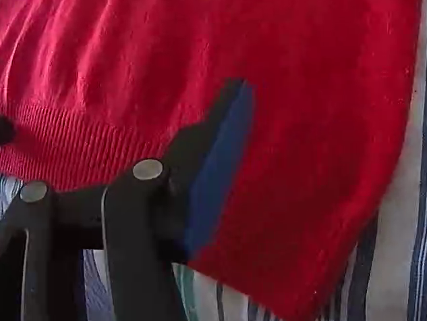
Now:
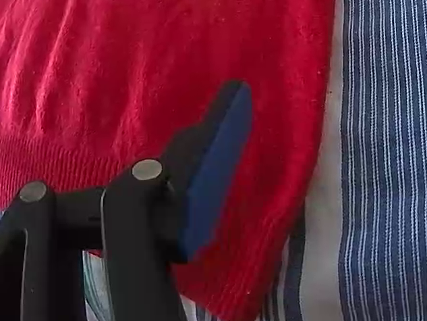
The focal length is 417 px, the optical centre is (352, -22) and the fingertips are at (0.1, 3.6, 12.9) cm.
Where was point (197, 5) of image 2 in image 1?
out of view
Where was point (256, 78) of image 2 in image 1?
[330, 72]
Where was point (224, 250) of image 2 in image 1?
[289, 246]
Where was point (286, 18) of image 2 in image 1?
[368, 10]
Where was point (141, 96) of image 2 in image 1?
[203, 77]
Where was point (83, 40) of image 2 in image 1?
[136, 11]
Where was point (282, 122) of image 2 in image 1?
[358, 120]
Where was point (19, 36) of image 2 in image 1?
[60, 0]
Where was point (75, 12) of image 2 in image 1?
out of view
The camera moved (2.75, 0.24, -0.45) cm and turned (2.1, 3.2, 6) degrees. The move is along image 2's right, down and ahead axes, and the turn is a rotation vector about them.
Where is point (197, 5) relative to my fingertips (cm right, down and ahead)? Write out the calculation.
In image 1: out of view, so can't triangulate
Depth ≈ 18.7 cm
Right of the camera ≈ -7.3 cm
Down from the camera ≈ 1.3 cm
Offset = (right, down, depth) − fingertips = (-7.3, 1.3, 18.7) − (0.1, 3.6, 12.9) = (-7.4, -2.3, 5.8) cm
Between the fingers? no
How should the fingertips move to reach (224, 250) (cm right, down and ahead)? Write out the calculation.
In image 1: (289, 246)
Lens distortion: too large to triangulate
Depth ≈ 12.1 cm
Right of the camera ≈ -4.6 cm
Down from the camera ≈ 9.7 cm
Offset = (right, down, depth) − fingertips = (-4.6, 9.7, 12.1) − (0.1, 3.6, 12.9) = (-4.7, 6.1, -0.8) cm
Between the fingers? no
